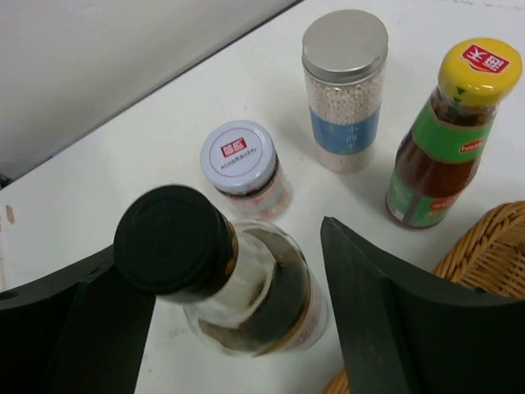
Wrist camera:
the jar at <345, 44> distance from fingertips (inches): 6.1
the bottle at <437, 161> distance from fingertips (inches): 5.2
